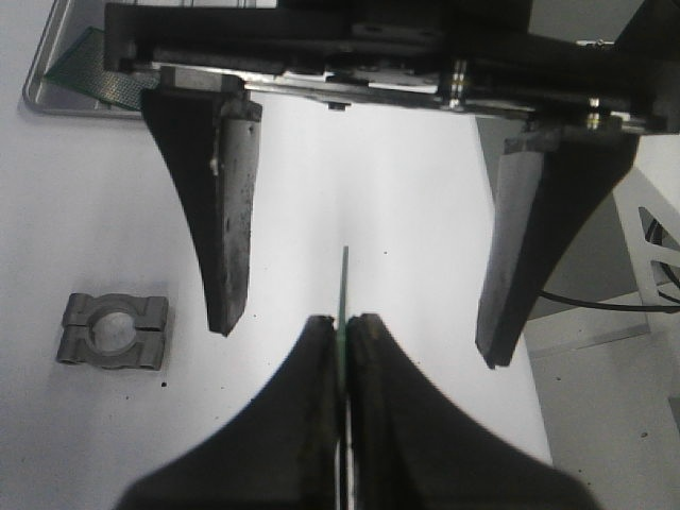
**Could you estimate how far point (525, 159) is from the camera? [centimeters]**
15.1 cm

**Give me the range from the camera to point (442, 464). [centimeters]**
6.2 cm

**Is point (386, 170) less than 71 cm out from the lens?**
yes

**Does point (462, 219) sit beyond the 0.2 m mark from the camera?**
yes

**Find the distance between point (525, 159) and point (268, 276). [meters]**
0.206 m

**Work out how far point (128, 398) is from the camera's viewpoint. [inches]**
11.1 in

